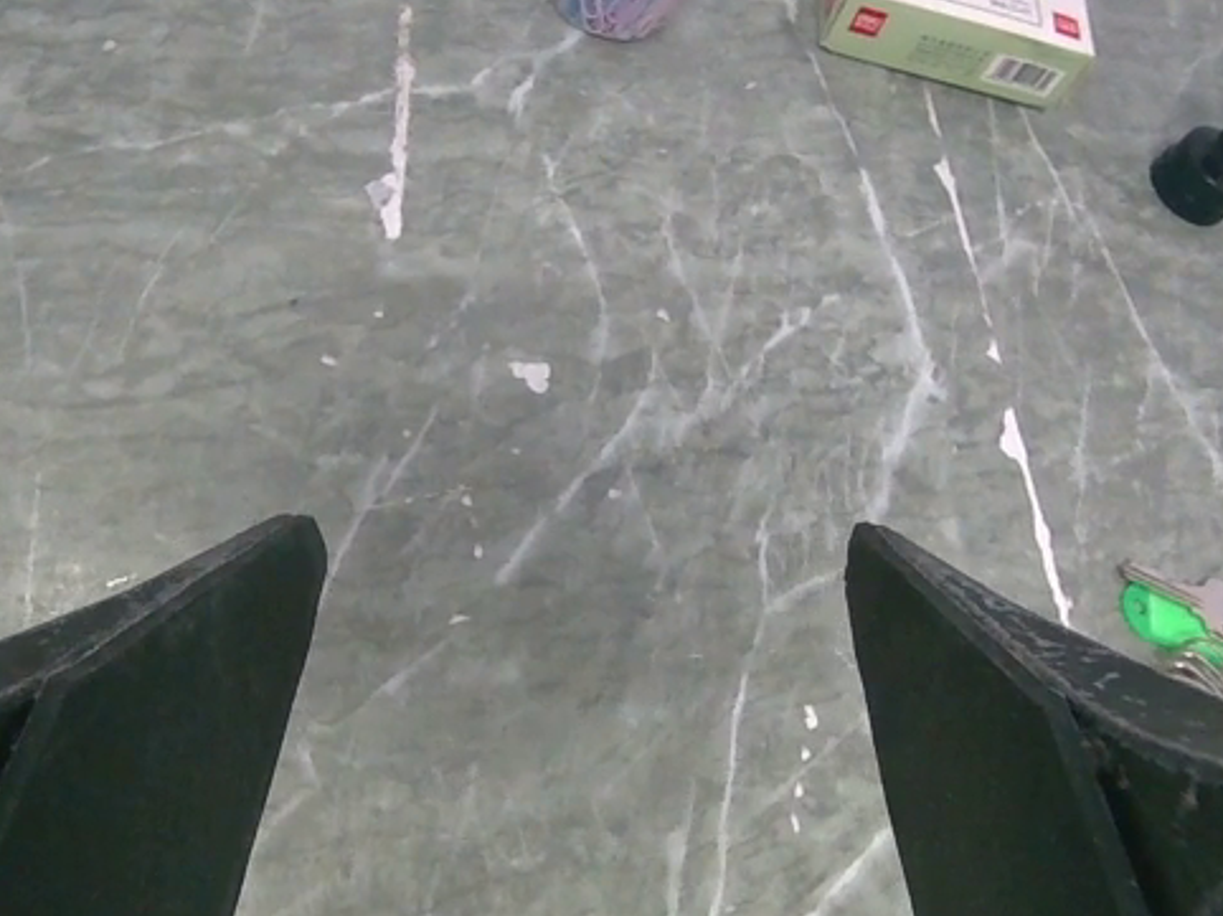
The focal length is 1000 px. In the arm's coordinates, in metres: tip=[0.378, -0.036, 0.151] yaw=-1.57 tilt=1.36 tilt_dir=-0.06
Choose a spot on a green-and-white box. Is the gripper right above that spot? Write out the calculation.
Green-and-white box: at (922, 1)
Going straight down, the gripper lands at: (486, 726)
Error right in the picture ≈ 0.148 m
Error up in the picture ≈ 0.286 m
Picture right, in the arm's axes = (cos(yaw), sin(yaw)) = (cos(-1.57), sin(-1.57)) = (0.001, -1.000)
Picture up, in the arm's axes = (-sin(yaw), cos(yaw)) = (1.000, 0.001)
Move = error right × picture right + error up × picture up = 0.148 × (0.001, -1.000) + 0.286 × (1.000, 0.001) = (0.286, -0.148) m
Goal = tip + move = (0.378, -0.036) + (0.286, -0.148) = (0.664, -0.184) m
Length of the move = √(0.286² + (-0.148)²) = 0.322 m
Lined up (within 0.02 m)? 0.322 ≥ 0.02, so no
